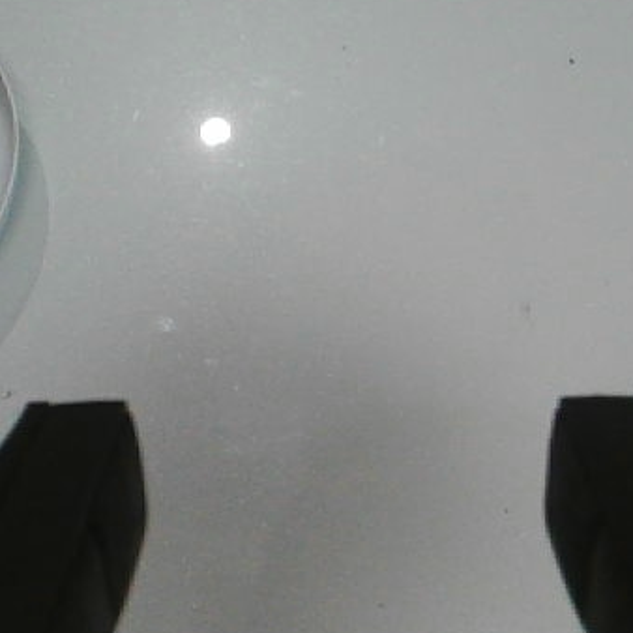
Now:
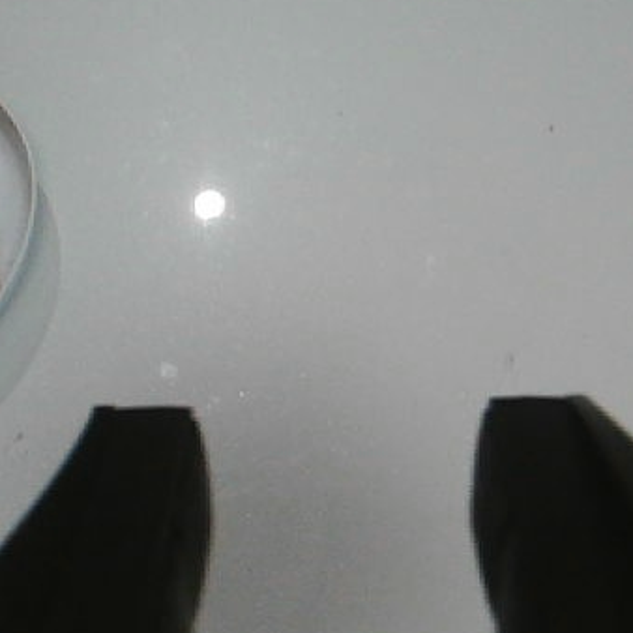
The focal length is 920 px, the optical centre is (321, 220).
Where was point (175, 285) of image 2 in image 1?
[169, 234]
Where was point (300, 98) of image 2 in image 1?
[300, 32]
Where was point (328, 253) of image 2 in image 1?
[331, 198]
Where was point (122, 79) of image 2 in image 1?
[110, 14]
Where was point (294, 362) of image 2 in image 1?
[297, 314]
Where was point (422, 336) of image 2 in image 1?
[431, 285]
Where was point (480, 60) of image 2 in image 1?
out of view
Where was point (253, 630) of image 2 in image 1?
[256, 594]
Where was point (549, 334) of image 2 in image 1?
[567, 281]
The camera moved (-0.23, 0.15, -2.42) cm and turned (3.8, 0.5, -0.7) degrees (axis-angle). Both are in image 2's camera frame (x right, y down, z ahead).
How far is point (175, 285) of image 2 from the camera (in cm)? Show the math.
Same point in image 1: (169, 234)
Lens distortion: small
Without the rotation = (169, 234) rotated by (-3.8, -0.5, 0.7) degrees = (160, 293)
Parallax in x = 160 - 175 = -15 px
Pixels from centre = 160 - 321 = -161 px
Depth = (focal length * move right - pixels from centre * move ahead) / parallax = (920 * (-0.23) - (-161) * (-2.42)) / (-15) = (-211.6 - 389.62) / (-15) = -601.22 / (-15) = 40.1 cm
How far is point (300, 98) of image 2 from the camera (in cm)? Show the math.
Same point in image 1: (300, 32)
Lens distortion: small
Without the rotation = (300, 32) rotated by (-3.8, -0.5, 0.7) degrees = (294, 94)
Parallax in x = 294 - 300 = -6 px, too small to triangulate
Depth by eye ~ 45.0 cm
